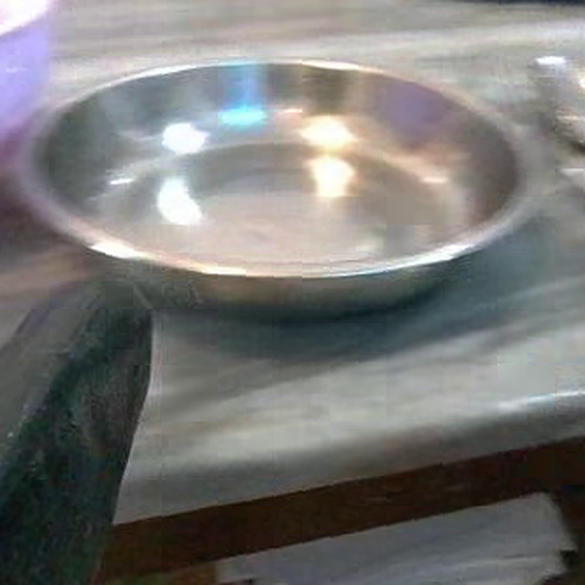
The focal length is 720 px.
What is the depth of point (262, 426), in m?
0.164
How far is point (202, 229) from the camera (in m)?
0.224
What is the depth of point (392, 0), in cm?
50.5
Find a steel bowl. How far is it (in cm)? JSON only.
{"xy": [317, 188], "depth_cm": 24.9}
